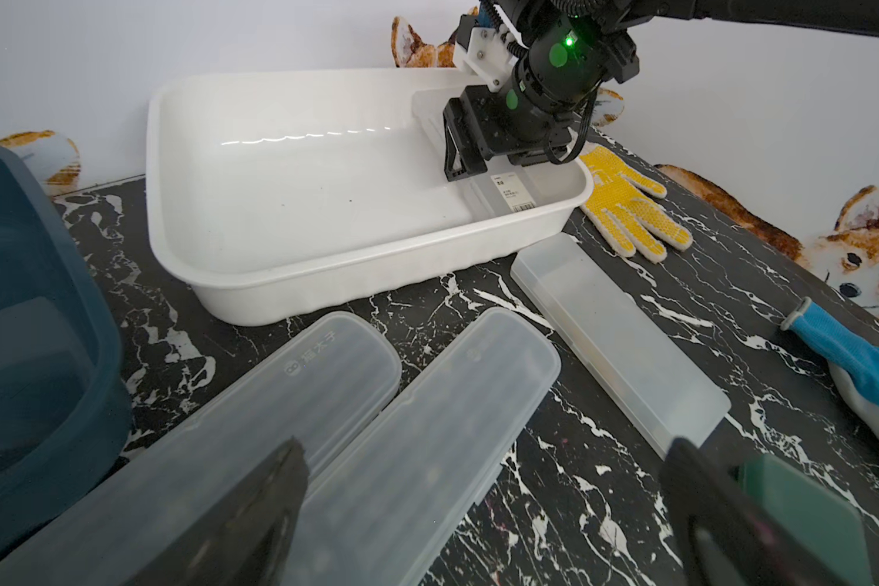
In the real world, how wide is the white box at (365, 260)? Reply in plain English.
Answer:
In reality, the white box at (365, 260) is 34.0 centimeters wide.
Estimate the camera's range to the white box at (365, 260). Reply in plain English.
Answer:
The picture puts the white box at (365, 260) at a depth of 26.1 centimeters.
